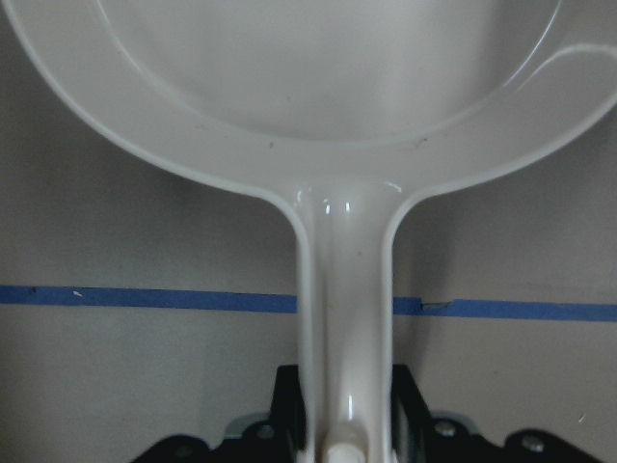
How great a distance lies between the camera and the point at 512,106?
18.8 centimetres

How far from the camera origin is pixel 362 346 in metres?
0.149

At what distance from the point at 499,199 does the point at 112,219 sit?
0.608 ft

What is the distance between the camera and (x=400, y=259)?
0.222 meters

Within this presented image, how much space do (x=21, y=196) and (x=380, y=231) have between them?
16.8cm

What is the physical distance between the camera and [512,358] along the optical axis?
9.44 inches

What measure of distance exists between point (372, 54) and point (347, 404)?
14.2 centimetres

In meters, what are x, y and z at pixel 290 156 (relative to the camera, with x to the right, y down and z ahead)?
(-0.008, -0.033, 0.193)

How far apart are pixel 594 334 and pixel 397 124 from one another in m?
0.157

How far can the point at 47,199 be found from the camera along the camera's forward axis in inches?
8.19

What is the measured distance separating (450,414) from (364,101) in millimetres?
175

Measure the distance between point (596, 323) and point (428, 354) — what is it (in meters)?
0.090

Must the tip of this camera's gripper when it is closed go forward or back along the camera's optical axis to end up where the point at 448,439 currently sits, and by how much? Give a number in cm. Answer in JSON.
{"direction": "back", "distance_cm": 5.1}

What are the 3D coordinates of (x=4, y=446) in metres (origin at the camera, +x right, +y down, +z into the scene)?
(-0.168, 0.117, 0.244)

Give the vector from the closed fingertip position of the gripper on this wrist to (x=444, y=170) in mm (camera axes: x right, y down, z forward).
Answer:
(39, -81, 9)

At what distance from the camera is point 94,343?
9.03 inches

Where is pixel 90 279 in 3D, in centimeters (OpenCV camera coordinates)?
(-10.8, 2.3, 22.0)

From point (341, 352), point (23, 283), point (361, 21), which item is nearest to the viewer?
point (341, 352)

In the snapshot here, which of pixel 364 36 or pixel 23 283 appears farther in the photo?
pixel 23 283

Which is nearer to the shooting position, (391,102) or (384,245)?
(384,245)

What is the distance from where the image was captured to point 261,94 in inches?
7.70

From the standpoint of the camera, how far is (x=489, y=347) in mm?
237

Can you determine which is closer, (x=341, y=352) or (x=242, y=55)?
(x=341, y=352)

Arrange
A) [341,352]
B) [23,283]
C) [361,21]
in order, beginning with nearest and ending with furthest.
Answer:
[341,352] → [361,21] → [23,283]

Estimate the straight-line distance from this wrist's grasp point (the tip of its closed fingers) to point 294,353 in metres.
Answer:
0.078

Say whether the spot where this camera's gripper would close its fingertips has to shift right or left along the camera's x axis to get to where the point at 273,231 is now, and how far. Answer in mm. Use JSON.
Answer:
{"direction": "left", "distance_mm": 30}

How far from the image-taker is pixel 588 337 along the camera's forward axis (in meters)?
0.238
